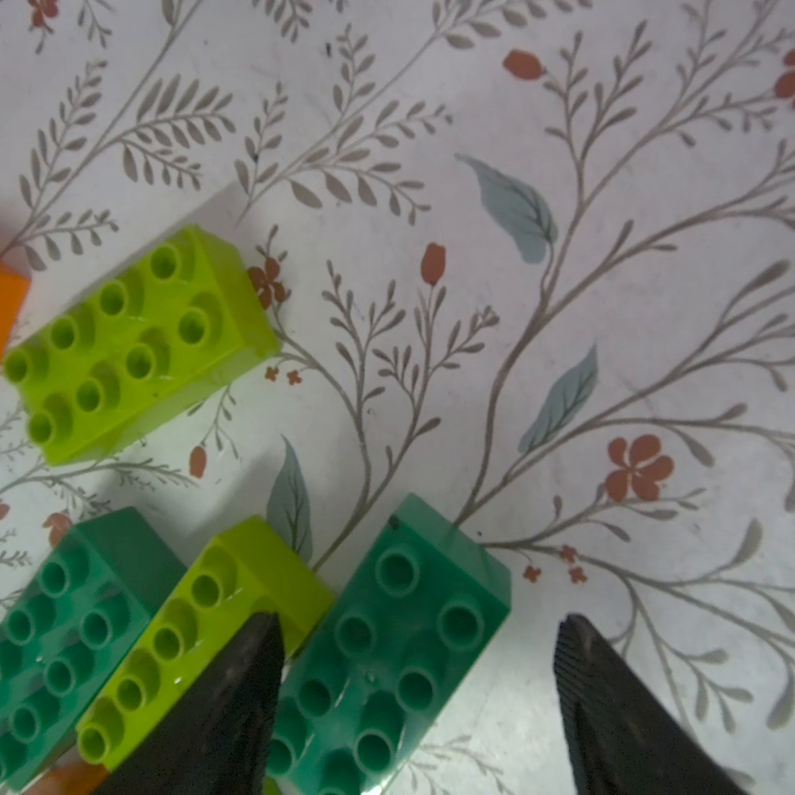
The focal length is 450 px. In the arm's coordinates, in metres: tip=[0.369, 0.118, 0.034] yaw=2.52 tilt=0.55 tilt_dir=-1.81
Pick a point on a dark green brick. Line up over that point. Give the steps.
Dark green brick: pixel (393, 660)
Going straight down, the gripper lands at: (422, 643)
Offset right in the picture ≈ -0.007 m
Offset up in the picture ≈ -0.005 m
Picture right, in the arm's axes = (cos(yaw), sin(yaw)) = (cos(2.52), sin(2.52)) = (-0.813, 0.582)
Picture up, in the arm's axes = (-sin(yaw), cos(yaw)) = (-0.582, -0.813)
Move = offset right × picture right + offset up × picture up = -0.007 × (-0.813, 0.582) + (-0.005) × (-0.582, -0.813) = (0.009, 0.000) m
New position = tip + move = (0.369, 0.118) + (0.009, 0.000) = (0.378, 0.118) m
Length of the move = √(0.009² + 0.000²) = 0.009 m
Already lined up (within 0.02 m)? 0.009 < 0.02, so yes
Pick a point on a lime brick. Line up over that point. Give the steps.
Lime brick: pixel (216, 604)
Going straight down, the gripper lands at: (422, 643)
Offset right in the picture ≈ -0.050 m
Offset up in the picture ≈ 0.002 m
Picture right, in the arm's axes = (cos(yaw), sin(yaw)) = (cos(2.52), sin(2.52)) = (-0.813, 0.582)
Picture up, in the arm's axes = (-sin(yaw), cos(yaw)) = (-0.582, -0.813)
Move = offset right × picture right + offset up × picture up = -0.050 × (-0.813, 0.582) + 0.002 × (-0.582, -0.813) = (0.039, -0.031) m
New position = tip + move = (0.369, 0.118) + (0.039, -0.031) = (0.408, 0.087) m
Length of the move = √(0.039² + (-0.031)²) = 0.050 m
Already lined up (within 0.02 m)? 0.050 ≥ 0.02, so no
